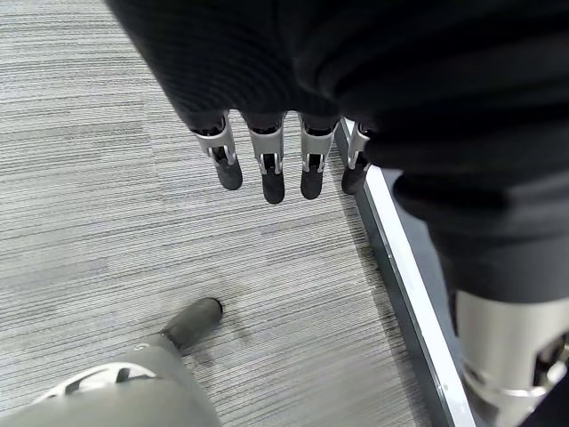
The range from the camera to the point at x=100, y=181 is 51.1 cm.
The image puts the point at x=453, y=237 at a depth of 6.2 cm.
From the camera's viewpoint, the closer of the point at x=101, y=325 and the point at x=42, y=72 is the point at x=101, y=325.
